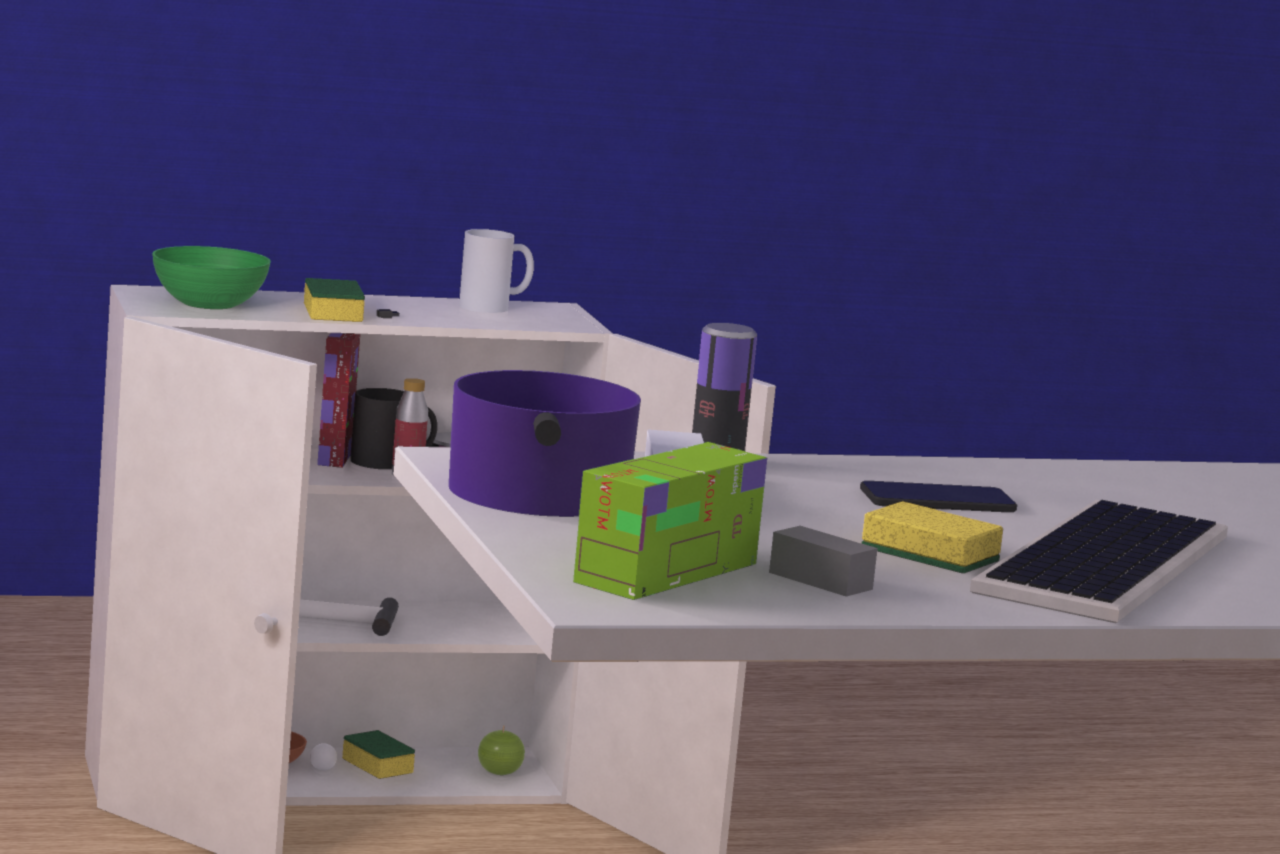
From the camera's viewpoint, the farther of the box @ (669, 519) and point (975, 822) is point (975, 822).
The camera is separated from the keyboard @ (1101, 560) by 2.7 m.
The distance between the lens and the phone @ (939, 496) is 2.9 m.
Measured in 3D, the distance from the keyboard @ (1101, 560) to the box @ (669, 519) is 0.4 m.
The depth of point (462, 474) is 2.7 m.
